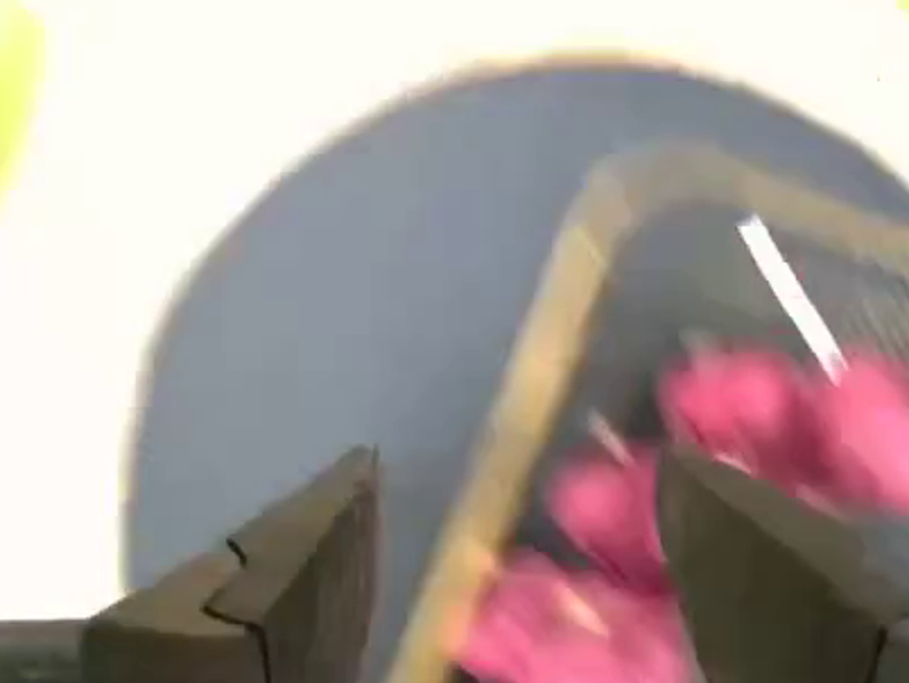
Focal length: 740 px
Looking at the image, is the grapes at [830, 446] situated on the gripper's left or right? right
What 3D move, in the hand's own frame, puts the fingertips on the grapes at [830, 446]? right 10.7 cm / down 5.0 cm / forward 10.6 cm
